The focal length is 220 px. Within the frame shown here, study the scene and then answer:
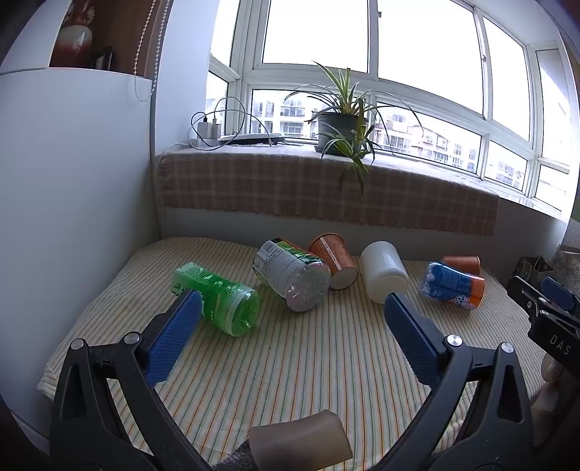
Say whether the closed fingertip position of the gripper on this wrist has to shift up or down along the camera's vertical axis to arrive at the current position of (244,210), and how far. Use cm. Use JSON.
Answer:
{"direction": "up", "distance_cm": 7.9}

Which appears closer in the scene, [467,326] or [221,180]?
[467,326]

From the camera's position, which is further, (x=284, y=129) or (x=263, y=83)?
(x=284, y=129)

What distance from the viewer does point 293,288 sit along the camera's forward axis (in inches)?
10.63

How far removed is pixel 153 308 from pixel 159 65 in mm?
517

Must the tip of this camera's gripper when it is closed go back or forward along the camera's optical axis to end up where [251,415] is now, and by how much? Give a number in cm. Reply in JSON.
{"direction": "forward", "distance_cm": 2.8}

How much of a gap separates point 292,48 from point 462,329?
4.347 feet

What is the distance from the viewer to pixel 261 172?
445mm

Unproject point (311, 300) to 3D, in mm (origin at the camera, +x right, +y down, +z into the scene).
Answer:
(28, 96, 298)

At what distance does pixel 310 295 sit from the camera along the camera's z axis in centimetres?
29.4

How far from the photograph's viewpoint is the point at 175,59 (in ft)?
1.295

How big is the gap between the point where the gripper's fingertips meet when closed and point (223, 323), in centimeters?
14.0

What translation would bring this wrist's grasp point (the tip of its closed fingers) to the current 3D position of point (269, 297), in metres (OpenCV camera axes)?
(-0.032, 0.066, 0.197)

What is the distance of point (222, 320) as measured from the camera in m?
0.226

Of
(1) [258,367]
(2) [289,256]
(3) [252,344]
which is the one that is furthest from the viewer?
(2) [289,256]

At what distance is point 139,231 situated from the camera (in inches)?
16.97

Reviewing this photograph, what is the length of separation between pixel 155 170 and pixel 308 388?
52.5 cm

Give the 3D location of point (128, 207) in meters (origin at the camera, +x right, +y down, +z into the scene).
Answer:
(-0.349, -0.051, 0.387)

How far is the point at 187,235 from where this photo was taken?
20.16 inches

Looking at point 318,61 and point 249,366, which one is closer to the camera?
point 249,366

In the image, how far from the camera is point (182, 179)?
1.497 ft

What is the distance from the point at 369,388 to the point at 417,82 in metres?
1.421

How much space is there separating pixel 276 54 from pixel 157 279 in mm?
1185

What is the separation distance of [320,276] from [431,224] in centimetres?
35.3

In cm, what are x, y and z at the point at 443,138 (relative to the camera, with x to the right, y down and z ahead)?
(92.5, -55.9, 104.3)

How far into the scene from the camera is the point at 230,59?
2.820ft

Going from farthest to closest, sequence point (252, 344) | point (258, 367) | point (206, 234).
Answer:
1. point (206, 234)
2. point (252, 344)
3. point (258, 367)
